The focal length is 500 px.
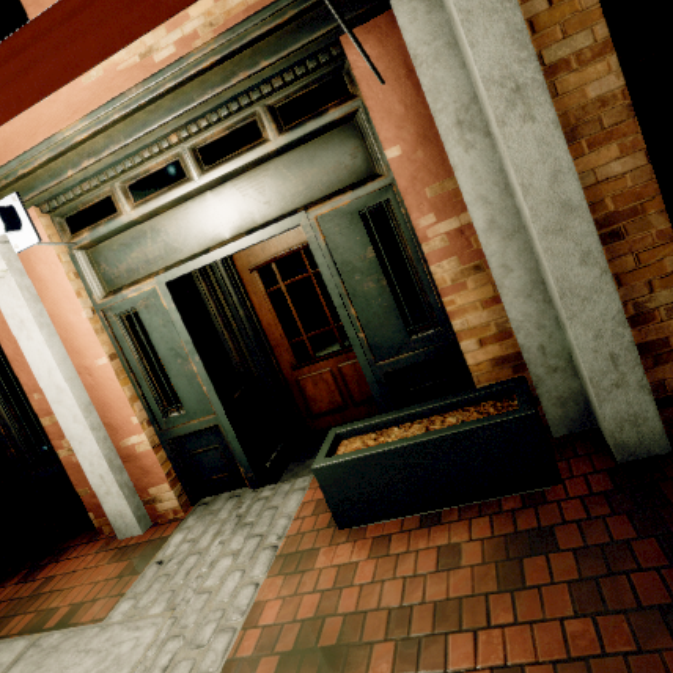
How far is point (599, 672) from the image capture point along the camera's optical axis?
81.0 inches

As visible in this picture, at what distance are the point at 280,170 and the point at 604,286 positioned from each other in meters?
2.40

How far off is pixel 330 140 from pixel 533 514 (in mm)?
2821

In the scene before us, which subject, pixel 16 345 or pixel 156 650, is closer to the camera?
pixel 156 650

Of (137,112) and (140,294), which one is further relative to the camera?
(140,294)

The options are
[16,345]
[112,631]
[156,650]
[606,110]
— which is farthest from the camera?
[16,345]

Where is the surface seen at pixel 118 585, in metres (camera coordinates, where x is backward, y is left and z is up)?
(-4.13, 1.72, -1.94)

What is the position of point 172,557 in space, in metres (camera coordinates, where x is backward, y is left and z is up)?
(-4.16, 1.31, -1.74)

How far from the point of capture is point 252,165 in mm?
3826

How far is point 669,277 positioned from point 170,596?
379cm

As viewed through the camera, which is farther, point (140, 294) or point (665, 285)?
point (140, 294)

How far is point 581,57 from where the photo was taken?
2.60 metres

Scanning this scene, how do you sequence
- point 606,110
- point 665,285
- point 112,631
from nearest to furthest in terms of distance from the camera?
1. point 606,110
2. point 665,285
3. point 112,631

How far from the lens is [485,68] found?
8.47 feet

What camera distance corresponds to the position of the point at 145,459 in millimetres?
4762

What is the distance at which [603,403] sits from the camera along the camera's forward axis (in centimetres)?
301

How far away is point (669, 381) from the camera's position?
3035mm

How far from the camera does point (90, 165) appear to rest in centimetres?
394

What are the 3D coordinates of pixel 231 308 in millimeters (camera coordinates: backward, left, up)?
(-5272, 1104, 314)

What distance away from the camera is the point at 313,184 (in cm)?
379

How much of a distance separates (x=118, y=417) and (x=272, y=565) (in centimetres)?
210

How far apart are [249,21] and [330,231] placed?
154 cm

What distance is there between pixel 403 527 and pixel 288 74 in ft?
10.4
